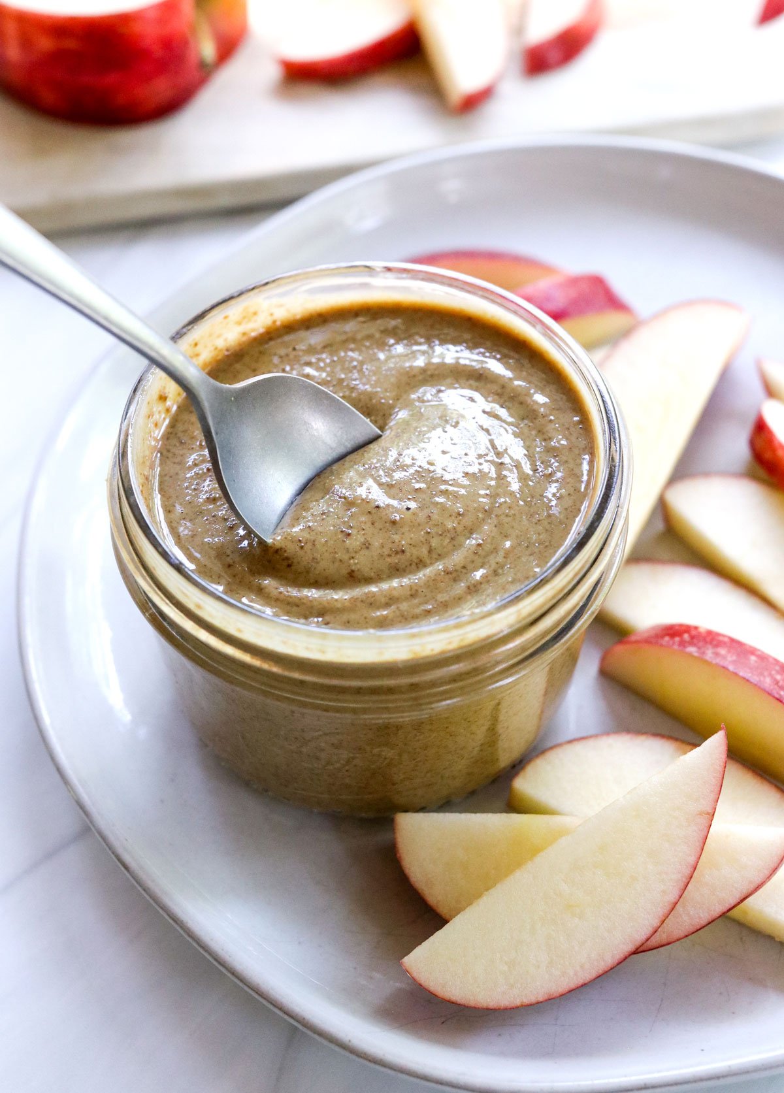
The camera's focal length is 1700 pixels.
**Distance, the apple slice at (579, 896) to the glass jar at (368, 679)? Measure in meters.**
0.046 meters

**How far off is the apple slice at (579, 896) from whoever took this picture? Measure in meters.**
0.257 meters

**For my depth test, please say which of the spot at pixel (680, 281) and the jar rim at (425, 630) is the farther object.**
The spot at pixel (680, 281)

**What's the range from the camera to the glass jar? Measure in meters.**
0.254 meters

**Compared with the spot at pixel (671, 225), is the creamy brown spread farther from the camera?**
No

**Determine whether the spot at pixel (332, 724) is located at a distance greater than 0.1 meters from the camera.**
Yes

